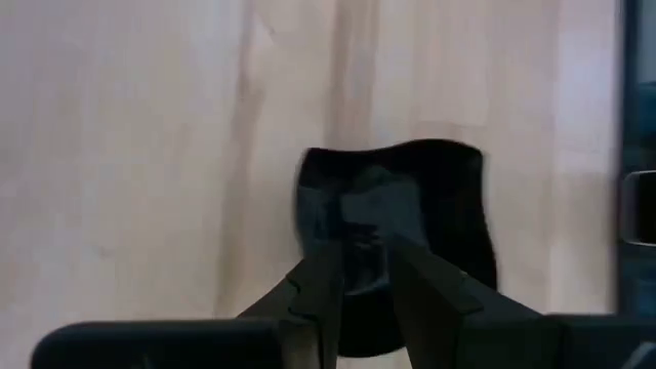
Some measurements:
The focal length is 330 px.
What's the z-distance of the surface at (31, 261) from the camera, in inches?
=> 6.0 inches, roughly.
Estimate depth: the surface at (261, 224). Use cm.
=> Maybe 16.9 centimeters.
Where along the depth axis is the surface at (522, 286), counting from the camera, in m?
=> Approximately 0.187 meters.
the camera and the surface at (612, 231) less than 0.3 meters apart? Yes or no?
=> Yes
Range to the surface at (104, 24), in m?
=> It's 0.164 meters away.
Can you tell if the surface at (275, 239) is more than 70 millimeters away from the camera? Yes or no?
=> Yes
